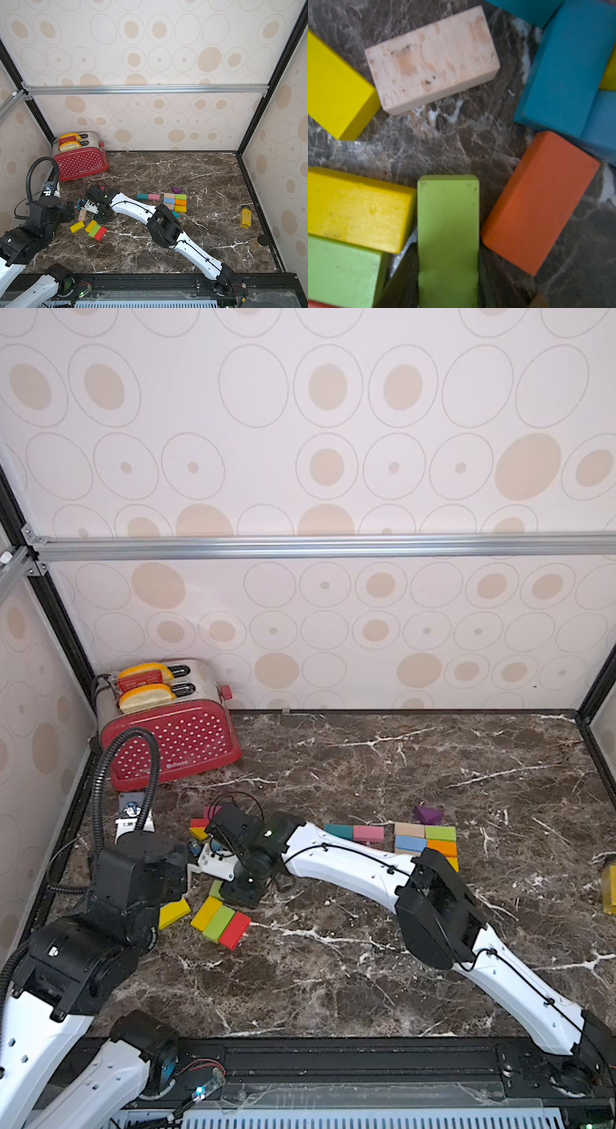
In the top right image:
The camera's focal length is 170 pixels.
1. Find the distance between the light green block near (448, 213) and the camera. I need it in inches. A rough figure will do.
3 inches
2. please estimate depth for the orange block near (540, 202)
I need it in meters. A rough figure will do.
0.08 meters
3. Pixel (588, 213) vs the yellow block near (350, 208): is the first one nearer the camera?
no
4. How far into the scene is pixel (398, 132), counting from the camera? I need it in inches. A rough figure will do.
4 inches
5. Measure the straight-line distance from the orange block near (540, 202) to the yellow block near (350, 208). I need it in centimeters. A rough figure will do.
9 centimeters
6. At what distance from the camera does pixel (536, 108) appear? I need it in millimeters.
84 millimeters
